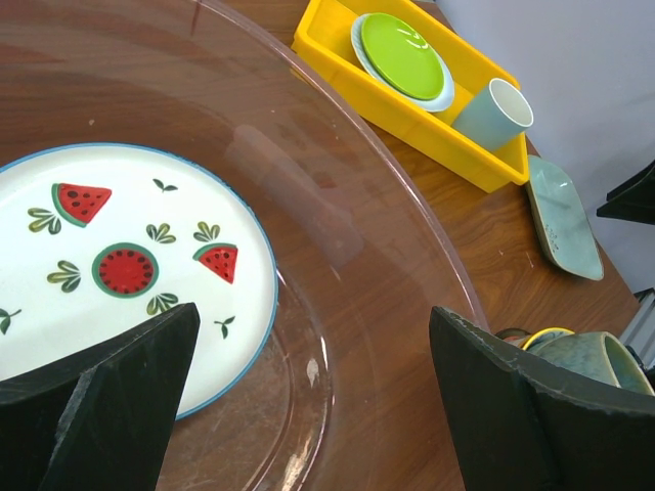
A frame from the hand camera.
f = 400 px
The distance from the camera to point <460, 199> is 56.9 centimeters.
The distance from the camera to point <89, 203> is 28.3 centimeters.
The distance from the camera to point <79, 126> is 34.7 centimeters.
The distance from the camera to point <188, 213> is 31.8 centimeters.
The distance from the camera to point <127, 252> is 28.1 centimeters.
The distance from the camera to point <24, 172> is 26.6 centimeters.
Point <500, 466> sits 8.8 centimeters from the camera.
The vector from point <24, 172> to point <89, 203> has a length of 4.2 centimeters.
